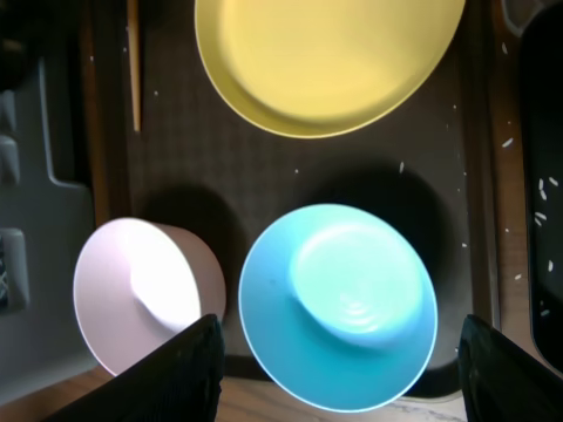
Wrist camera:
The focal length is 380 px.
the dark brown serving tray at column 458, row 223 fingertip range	161 mm
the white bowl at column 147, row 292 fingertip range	276 mm
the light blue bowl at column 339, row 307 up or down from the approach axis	down
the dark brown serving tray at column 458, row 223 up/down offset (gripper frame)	down: 34 mm
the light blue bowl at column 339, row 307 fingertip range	171 mm
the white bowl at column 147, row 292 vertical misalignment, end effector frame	down: 124 mm
